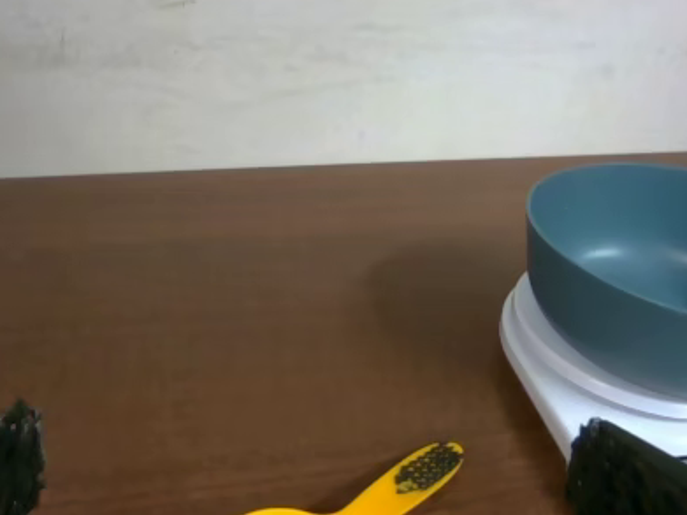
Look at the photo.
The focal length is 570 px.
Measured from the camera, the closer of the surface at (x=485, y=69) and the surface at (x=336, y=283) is the surface at (x=336, y=283).
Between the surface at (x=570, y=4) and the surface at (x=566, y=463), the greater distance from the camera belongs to the surface at (x=570, y=4).
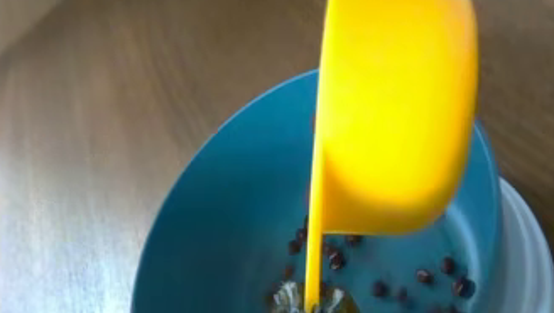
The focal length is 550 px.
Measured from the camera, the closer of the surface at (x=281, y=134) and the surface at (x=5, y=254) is the surface at (x=281, y=134).
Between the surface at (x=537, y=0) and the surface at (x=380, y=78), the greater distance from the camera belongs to the surface at (x=537, y=0).
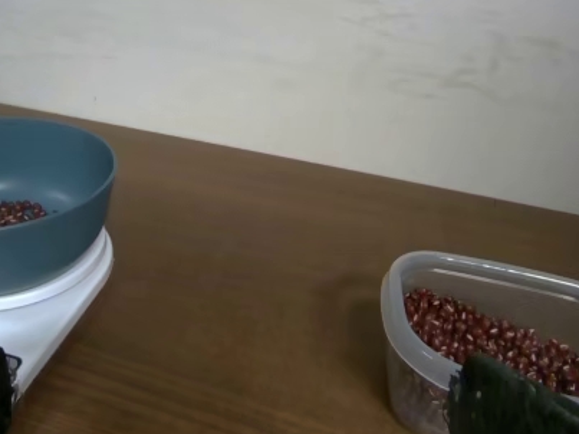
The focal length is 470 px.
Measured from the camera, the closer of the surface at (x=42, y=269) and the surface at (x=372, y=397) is the surface at (x=42, y=269).
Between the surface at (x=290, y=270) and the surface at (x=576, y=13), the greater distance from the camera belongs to the surface at (x=576, y=13).
